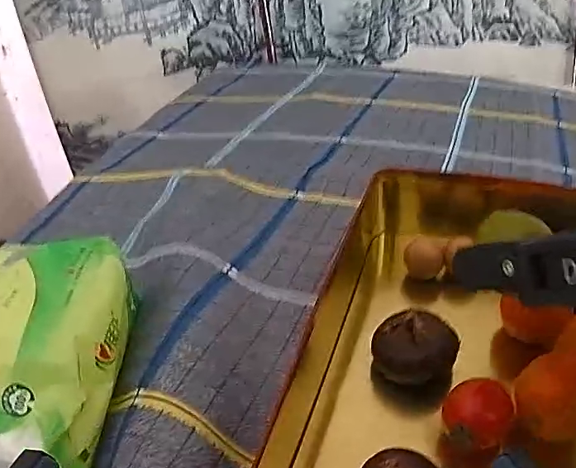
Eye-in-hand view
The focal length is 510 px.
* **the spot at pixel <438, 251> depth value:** 281 millimeters
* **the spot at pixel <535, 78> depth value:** 714 millimeters
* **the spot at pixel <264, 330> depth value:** 271 millimeters
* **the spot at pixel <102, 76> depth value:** 898 millimeters
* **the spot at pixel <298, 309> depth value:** 285 millimeters
